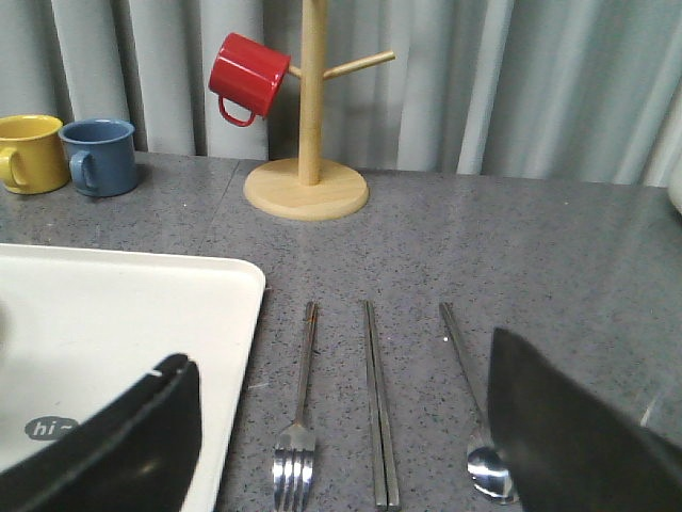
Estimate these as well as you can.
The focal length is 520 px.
sideways offset of the fork at (294, 447) from fingertips (cm):
3.1 left
sideways offset of the spoon at (491, 477) from fingertips (cm):
8.9 right
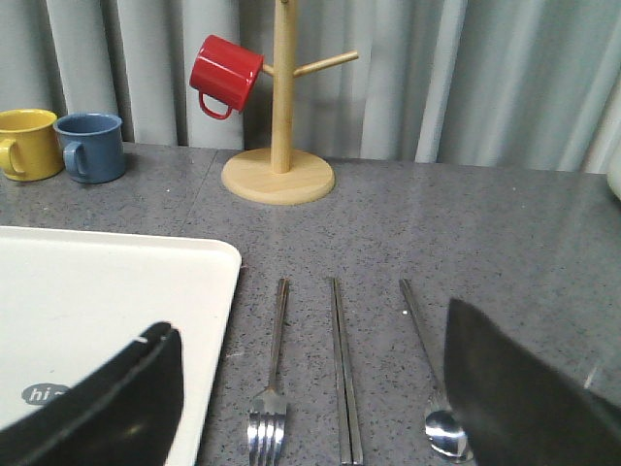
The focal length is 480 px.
sideways offset of the spoon at (447, 437) from fingertips (cm):
9.0 right
sideways offset of the white plate at (82, 291) from fingertips (cm):
20.1 left
